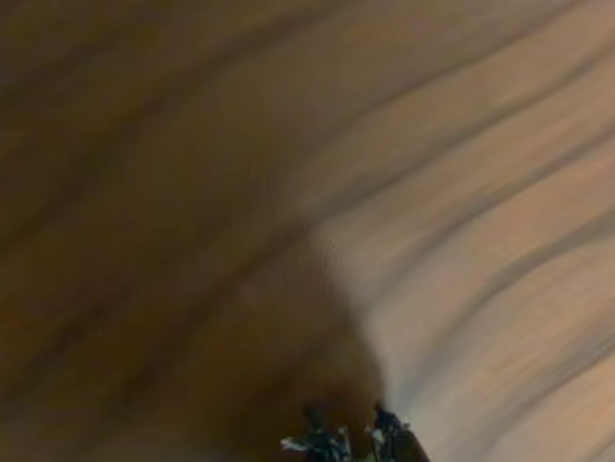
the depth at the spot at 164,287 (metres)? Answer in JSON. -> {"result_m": 0.080}
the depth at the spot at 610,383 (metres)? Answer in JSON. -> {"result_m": 0.111}
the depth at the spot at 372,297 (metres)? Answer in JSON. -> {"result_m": 0.091}
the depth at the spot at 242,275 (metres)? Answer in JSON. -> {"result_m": 0.083}
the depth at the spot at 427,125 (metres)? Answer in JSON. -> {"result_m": 0.089}
